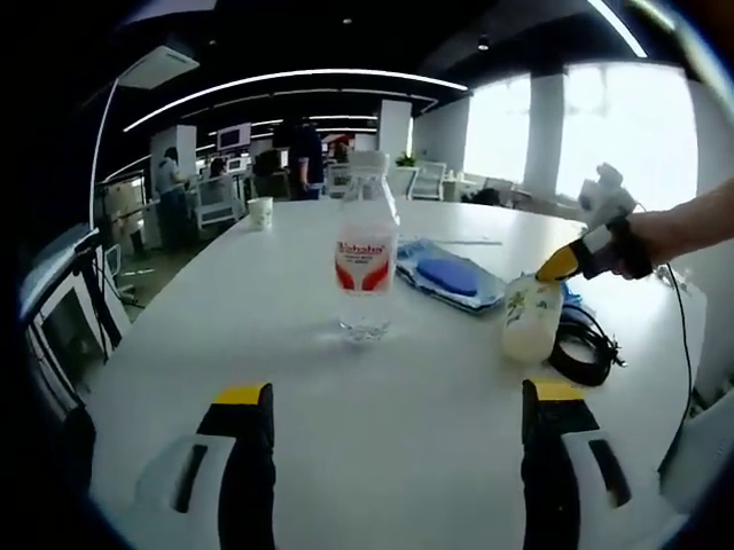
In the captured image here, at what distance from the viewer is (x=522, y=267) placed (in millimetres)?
447

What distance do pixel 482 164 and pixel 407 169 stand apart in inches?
92.83

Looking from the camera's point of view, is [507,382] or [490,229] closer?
[507,382]

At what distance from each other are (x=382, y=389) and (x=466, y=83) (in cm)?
503.7

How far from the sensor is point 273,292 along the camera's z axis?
31.2 cm

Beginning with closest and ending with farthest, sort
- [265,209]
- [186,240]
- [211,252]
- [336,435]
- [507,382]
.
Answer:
[336,435], [507,382], [211,252], [265,209], [186,240]

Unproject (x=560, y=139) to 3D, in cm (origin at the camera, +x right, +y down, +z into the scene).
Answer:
(203.1, -170.2, 196.2)

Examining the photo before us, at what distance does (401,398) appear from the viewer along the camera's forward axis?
0.598ft

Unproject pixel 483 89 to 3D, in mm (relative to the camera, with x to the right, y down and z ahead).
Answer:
(1699, -3473, 3097)

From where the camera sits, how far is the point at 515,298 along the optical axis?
23.3 cm

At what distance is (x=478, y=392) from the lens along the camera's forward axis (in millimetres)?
187

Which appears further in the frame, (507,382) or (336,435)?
(507,382)

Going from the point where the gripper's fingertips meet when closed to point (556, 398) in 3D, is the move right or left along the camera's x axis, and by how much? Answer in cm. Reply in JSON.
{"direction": "right", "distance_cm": 7.1}

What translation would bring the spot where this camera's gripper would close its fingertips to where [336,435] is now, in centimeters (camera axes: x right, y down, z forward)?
(-3.5, 6.0, 2.3)

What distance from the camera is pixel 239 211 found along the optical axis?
7.577 ft

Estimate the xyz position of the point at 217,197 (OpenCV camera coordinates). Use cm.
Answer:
(-189.5, -93.7, 206.4)

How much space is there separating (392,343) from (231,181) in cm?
278.0

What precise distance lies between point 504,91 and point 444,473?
14.560 ft

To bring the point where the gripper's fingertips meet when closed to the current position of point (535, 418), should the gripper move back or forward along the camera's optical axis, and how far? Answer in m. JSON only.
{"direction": "back", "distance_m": 0.055}

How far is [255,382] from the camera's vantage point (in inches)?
7.04

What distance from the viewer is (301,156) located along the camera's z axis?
1794 millimetres

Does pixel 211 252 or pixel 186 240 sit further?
pixel 186 240

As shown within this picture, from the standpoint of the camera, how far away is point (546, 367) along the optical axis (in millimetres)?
207

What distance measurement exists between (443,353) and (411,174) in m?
2.167

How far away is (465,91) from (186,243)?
5324mm

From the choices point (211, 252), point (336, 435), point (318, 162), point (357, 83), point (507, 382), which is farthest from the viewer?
point (357, 83)

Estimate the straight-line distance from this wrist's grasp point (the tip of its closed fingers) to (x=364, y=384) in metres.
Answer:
0.080
